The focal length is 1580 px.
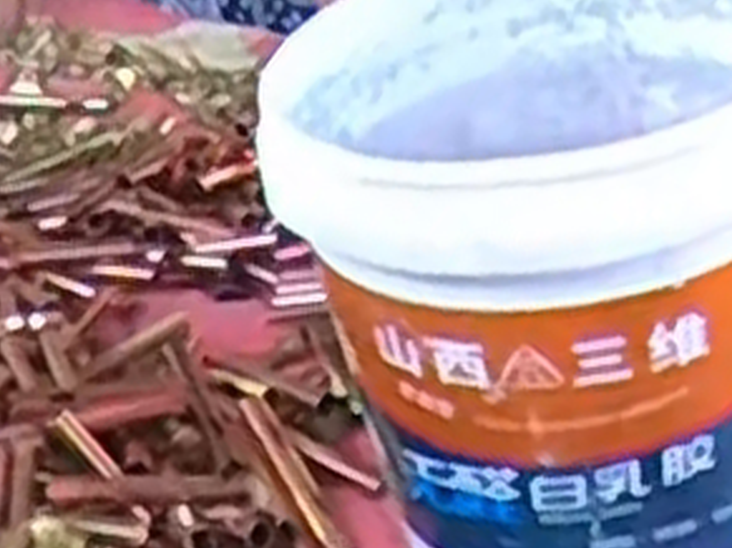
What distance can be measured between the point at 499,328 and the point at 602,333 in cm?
3.4

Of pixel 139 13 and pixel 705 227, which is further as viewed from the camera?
pixel 139 13

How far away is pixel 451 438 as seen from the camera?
0.558 metres

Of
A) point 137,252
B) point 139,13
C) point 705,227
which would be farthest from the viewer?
point 139,13

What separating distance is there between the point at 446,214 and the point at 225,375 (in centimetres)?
25.7

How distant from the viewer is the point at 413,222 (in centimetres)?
50.4

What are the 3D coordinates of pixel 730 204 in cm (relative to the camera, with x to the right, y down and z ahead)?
(11.7, -2.2, 50.0)

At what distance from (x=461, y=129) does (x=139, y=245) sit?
22.8 cm

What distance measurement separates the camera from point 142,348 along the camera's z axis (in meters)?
0.722

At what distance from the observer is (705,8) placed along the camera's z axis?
645 millimetres

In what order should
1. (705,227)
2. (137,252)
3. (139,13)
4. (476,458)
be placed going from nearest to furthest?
(705,227) → (476,458) → (137,252) → (139,13)

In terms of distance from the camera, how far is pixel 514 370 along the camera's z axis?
52.3 cm

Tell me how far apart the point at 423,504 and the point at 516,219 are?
15.0 centimetres

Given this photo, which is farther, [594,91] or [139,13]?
[139,13]

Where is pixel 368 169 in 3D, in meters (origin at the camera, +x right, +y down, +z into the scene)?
(0.001, -0.033, 0.504)

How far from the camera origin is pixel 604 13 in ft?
2.205

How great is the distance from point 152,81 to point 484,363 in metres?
0.650

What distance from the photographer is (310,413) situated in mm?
704

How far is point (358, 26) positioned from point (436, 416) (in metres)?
0.174

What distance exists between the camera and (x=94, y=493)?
1.996 feet

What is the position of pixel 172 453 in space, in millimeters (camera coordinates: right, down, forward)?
(-82, 77, 687)

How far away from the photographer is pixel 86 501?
60.1cm

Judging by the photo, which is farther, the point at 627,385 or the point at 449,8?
the point at 449,8
